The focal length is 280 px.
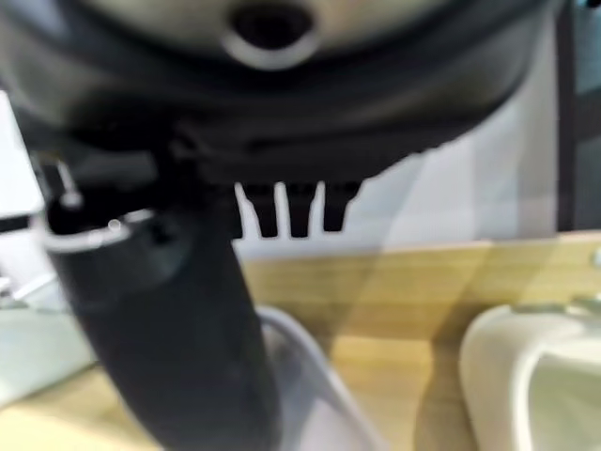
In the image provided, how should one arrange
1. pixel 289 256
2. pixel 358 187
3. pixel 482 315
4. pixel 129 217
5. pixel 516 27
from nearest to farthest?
pixel 516 27
pixel 129 217
pixel 358 187
pixel 482 315
pixel 289 256

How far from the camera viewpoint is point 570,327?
134mm

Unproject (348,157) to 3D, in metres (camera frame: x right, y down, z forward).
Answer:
(0.011, -0.018, 0.064)

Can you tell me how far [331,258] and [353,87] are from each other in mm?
192

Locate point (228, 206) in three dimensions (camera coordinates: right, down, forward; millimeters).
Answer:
(-26, -10, 103)

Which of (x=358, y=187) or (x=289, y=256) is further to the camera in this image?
(x=289, y=256)

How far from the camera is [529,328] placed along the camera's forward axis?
13.5cm

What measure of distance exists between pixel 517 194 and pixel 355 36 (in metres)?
0.22

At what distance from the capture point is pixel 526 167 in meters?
0.20

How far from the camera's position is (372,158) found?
0.06 meters

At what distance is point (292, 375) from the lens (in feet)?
0.62

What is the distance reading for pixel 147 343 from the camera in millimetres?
66

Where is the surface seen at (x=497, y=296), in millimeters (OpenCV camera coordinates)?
(132, 42, 188)

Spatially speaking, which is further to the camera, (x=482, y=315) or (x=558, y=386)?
(x=482, y=315)

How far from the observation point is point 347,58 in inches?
1.75

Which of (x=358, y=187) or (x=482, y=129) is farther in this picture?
(x=482, y=129)

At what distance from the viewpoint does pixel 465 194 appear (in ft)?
0.71

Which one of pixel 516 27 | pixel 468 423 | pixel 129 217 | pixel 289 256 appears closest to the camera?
pixel 516 27

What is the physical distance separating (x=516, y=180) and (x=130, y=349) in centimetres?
24.8

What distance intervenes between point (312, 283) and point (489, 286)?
0.13 meters

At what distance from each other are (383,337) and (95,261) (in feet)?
0.72

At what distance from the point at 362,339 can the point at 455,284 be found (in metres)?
0.09

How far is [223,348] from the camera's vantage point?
0.250ft
